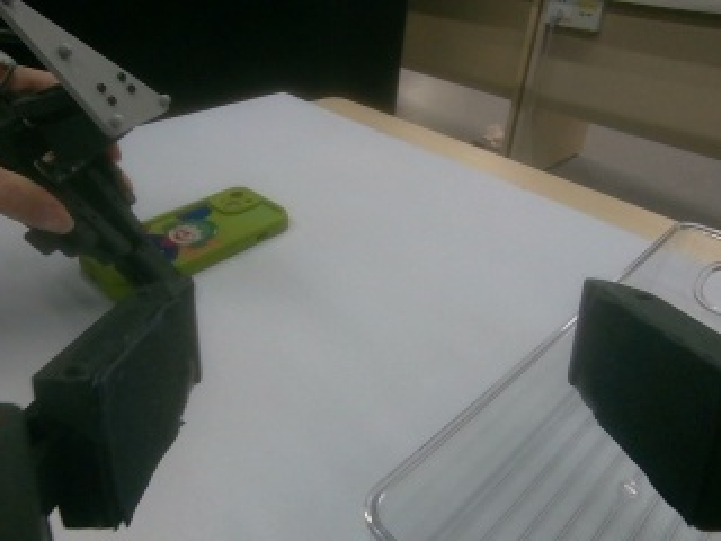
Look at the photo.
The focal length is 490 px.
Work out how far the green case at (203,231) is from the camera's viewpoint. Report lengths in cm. About 37.5 centimetres.
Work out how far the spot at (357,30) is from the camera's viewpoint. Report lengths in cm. About 138.7 centimetres.
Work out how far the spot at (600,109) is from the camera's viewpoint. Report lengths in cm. About 158.4 centimetres.
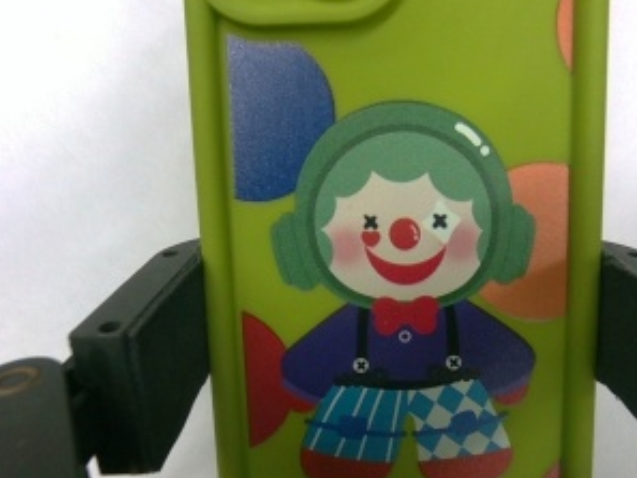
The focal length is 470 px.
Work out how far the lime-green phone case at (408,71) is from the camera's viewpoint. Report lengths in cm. About 7.5 centimetres.
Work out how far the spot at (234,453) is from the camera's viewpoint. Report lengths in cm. About 8.7 centimetres.
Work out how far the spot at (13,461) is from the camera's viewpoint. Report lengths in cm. About 4.7 centimetres.
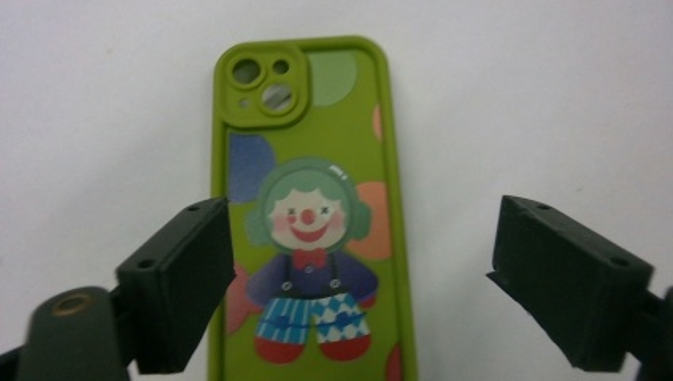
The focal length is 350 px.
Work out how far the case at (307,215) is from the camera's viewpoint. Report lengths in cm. About 13.8 centimetres.
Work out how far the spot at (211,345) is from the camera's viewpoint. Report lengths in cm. About 12.8 centimetres.
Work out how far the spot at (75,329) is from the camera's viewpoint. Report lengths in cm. About 5.3 centimetres.
